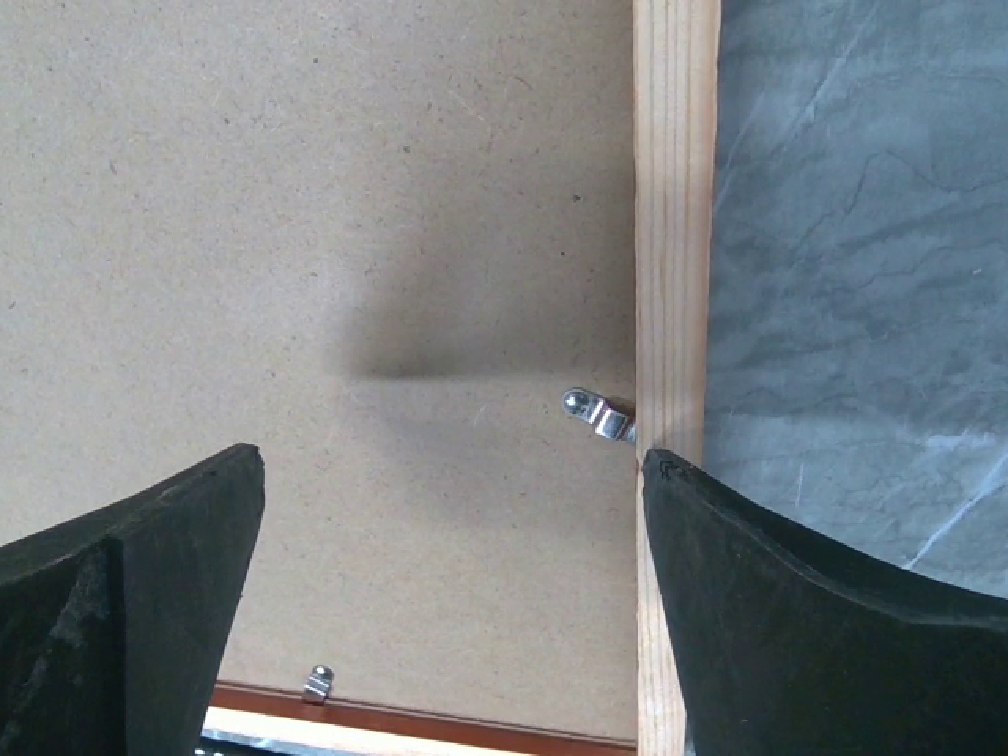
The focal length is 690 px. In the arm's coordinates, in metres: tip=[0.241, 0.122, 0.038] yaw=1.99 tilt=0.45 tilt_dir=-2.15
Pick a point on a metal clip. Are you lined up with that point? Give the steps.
Metal clip: pixel (588, 405)
Going straight down, the gripper lands at: (484, 394)
Gap right in the picture ~ 0.026 m
Gap up in the picture ~ 0.002 m
Picture right, in the arm's axes = (cos(yaw), sin(yaw)) = (cos(1.99), sin(1.99)) = (-0.407, 0.913)
Picture up, in the arm's axes = (-sin(yaw), cos(yaw)) = (-0.913, -0.407)
Move = gap right * picture right + gap up * picture up = 0.026 * (-0.407, 0.913) + 0.002 * (-0.913, -0.407) = (-0.012, 0.023) m
Target = tip + move = (0.241, 0.122) + (-0.012, 0.023) = (0.229, 0.145) m
Length of the move = sqrt((-0.012)**2 + 0.023**2) = 0.026 m
Lined up (within 0.02 m)? 0.026 >= 0.02, so no
